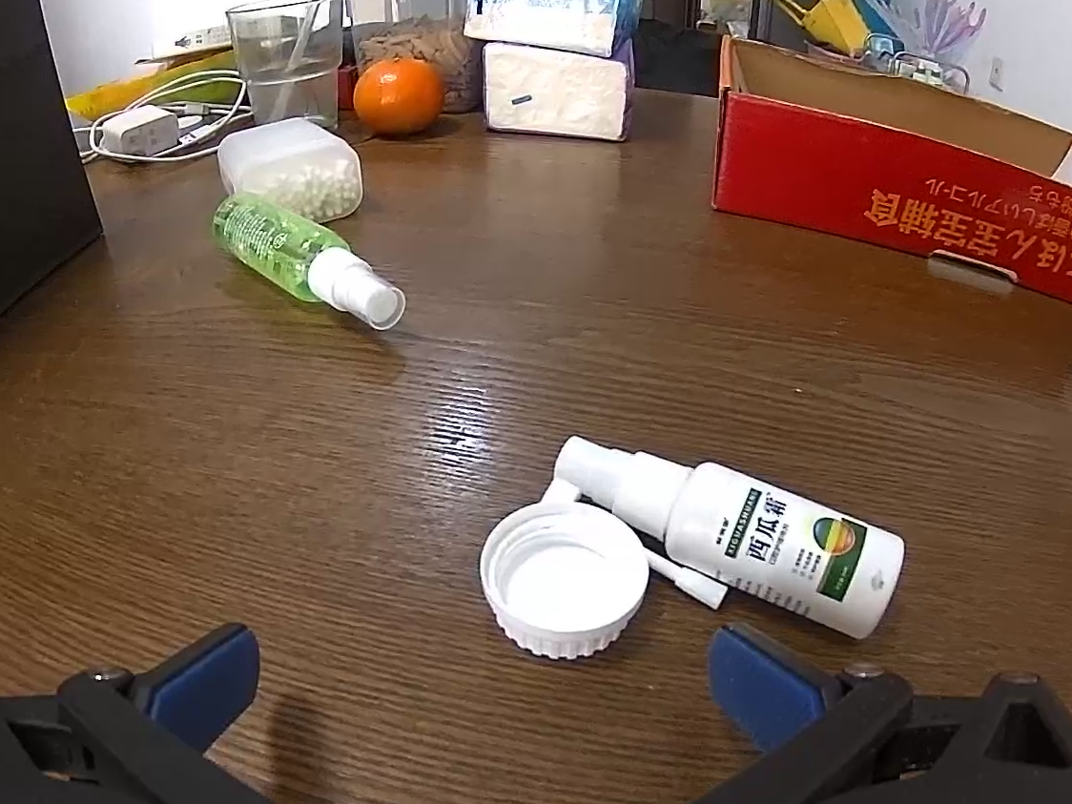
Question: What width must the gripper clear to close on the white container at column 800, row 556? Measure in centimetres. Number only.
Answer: 2.6

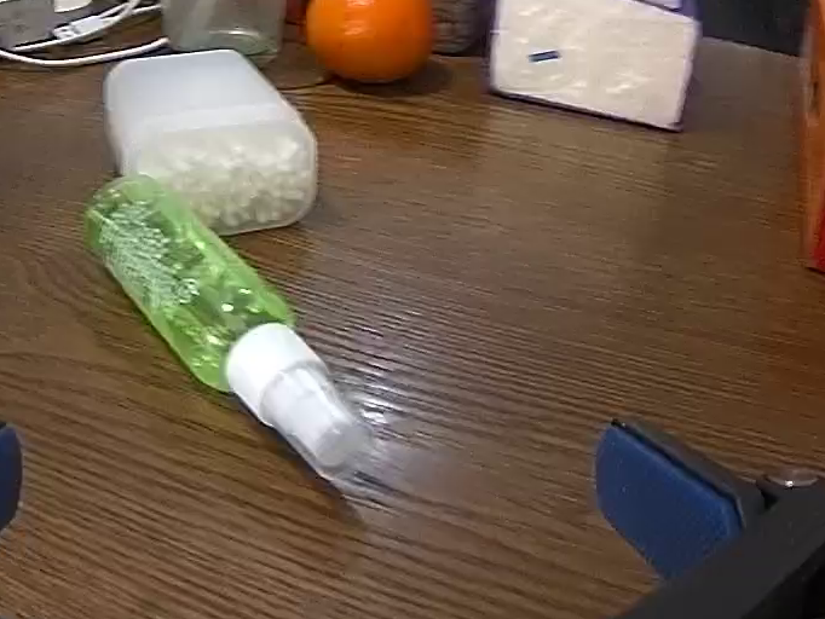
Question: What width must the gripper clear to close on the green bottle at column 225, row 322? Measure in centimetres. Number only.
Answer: 3.1

